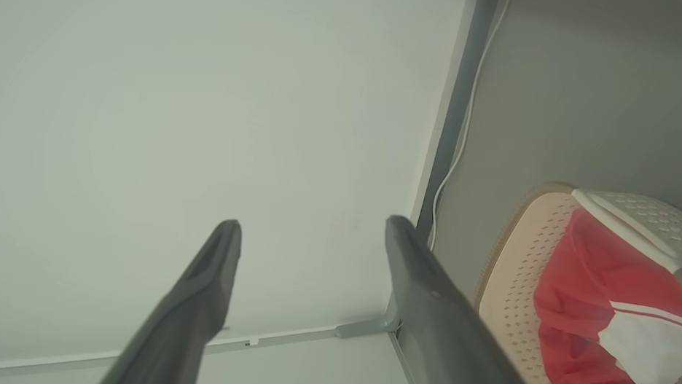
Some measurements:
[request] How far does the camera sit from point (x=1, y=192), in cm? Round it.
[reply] 61 centimetres
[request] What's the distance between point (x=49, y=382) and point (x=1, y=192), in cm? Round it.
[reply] 55 centimetres
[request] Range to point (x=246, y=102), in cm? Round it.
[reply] 67 centimetres
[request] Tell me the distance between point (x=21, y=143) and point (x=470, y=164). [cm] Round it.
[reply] 87 centimetres
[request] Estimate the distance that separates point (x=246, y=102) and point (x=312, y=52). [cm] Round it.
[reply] 16 centimetres
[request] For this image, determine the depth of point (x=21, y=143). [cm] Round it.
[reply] 58 centimetres
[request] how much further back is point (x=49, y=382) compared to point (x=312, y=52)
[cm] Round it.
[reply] 16 centimetres
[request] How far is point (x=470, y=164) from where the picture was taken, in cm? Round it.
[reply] 80 centimetres
